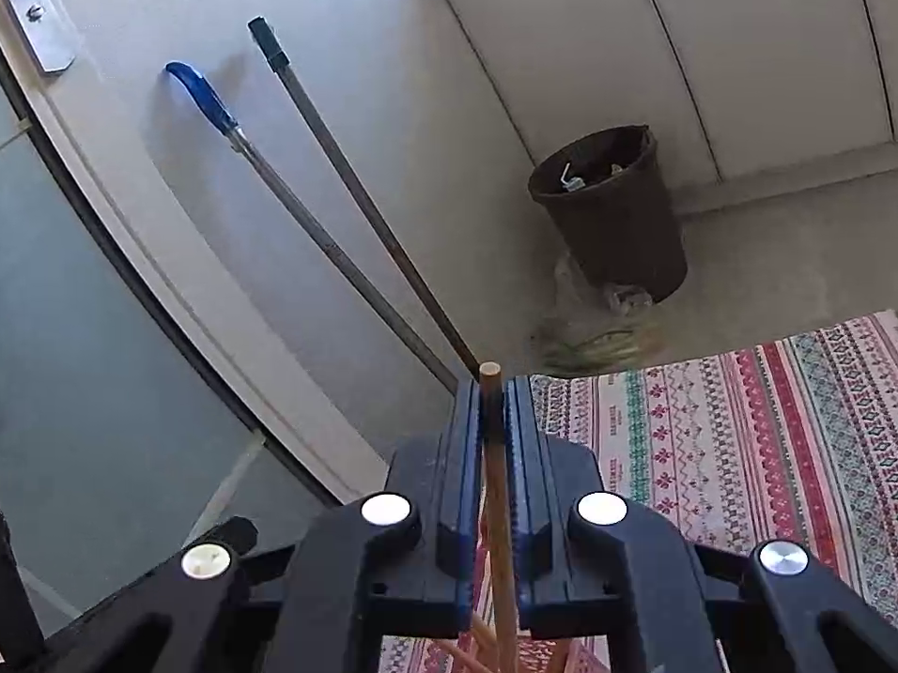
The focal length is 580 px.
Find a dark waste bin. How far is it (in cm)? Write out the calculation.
Pixel: (616, 225)
Edge pixels: (561, 234), (671, 204)
Size in the image = √((671 - 561)² + (234 - 204)²) = 114 px
Actual size ≈ 21.3 cm
Depth = focal length · actual size / size in the image = 580 · 21.3 / 114 = 108.4 cm
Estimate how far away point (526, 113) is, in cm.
124.9
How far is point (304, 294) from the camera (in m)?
0.710
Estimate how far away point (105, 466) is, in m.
0.371
